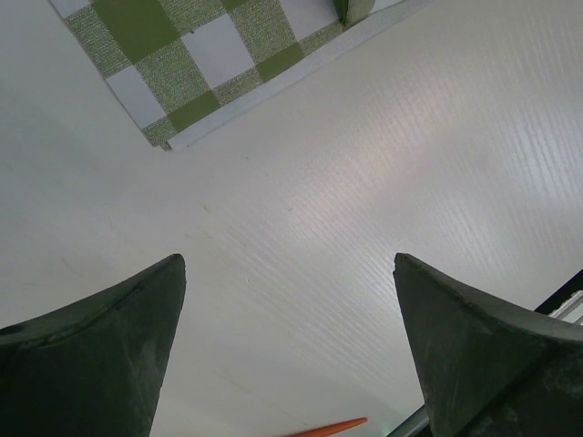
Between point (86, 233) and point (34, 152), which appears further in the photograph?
point (86, 233)

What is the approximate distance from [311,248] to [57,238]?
13.8 cm

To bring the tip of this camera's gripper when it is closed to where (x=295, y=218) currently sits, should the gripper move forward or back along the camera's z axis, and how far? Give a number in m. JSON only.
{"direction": "forward", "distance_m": 0.062}

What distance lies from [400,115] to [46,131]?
179 millimetres

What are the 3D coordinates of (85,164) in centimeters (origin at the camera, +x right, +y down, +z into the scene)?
(-9.8, -2.6, 16.5)

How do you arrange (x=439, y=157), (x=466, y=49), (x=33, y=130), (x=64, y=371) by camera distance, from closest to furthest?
(x=64, y=371) → (x=33, y=130) → (x=466, y=49) → (x=439, y=157)

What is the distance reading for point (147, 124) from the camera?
0.546ft

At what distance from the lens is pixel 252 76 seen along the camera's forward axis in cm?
17.2

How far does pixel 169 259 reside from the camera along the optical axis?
5.41 inches

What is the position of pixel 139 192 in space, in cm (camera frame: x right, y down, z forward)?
(-7.8, -1.3, 17.8)

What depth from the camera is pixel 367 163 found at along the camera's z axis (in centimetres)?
21.1

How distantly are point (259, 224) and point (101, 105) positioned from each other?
0.322 feet

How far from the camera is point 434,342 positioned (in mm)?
108

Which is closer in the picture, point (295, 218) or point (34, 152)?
point (34, 152)

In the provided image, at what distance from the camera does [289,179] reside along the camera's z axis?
0.656 feet

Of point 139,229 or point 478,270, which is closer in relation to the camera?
point 139,229

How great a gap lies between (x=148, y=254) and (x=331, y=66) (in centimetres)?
13.9

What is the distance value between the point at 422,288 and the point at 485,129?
0.158m

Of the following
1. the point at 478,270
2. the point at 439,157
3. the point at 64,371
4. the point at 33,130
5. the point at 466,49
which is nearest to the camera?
the point at 64,371

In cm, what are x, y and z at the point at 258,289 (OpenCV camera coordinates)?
(-2.3, 4.5, 22.4)

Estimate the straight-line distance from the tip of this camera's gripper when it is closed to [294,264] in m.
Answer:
0.076

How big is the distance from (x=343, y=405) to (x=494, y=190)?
0.210 metres

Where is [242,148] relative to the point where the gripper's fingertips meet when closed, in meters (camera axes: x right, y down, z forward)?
(-0.025, -0.055, 0.036)

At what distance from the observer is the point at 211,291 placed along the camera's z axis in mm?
215

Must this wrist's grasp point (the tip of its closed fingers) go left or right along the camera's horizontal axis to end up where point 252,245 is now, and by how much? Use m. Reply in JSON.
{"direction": "left", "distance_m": 0.022}

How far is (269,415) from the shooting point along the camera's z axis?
276 mm

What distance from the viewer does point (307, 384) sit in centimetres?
27.4
